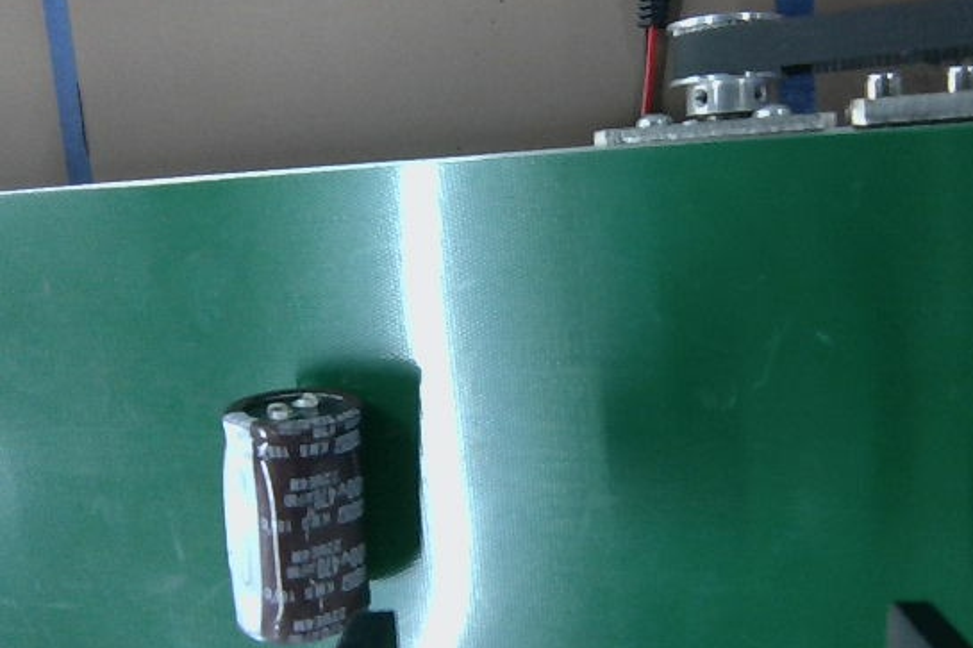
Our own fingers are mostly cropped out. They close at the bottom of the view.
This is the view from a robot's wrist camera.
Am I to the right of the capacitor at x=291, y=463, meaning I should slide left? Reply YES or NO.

YES.

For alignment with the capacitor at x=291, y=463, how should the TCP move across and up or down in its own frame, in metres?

Left: 0.076m / up: 0.025m.

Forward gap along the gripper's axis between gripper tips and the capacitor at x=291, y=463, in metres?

~0.028m.

